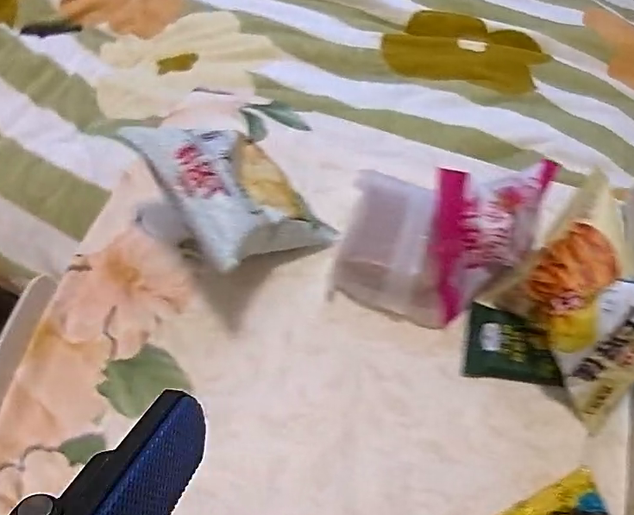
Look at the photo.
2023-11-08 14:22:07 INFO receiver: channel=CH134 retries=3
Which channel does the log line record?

The log line records channel CH134.

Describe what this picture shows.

Several snack packets lie on a floral and striped fabric, with a gripper finger visible at the bottom left.

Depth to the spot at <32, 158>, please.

It's 0.653 m away.

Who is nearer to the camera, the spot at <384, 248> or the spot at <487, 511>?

It's the spot at <487, 511>.

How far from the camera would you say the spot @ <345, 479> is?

Maybe 0.290 m.

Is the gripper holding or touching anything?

The visible gripper finger does not appear to be holding anything.

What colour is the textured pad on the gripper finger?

Dark blue

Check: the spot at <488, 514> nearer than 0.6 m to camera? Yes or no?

Yes.

